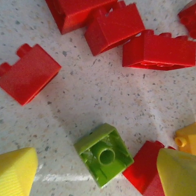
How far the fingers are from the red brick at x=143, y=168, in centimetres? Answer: ~5.5 centimetres
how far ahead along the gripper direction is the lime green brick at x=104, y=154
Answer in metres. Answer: ~0.019 metres
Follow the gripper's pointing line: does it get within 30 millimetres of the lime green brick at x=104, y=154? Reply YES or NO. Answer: YES
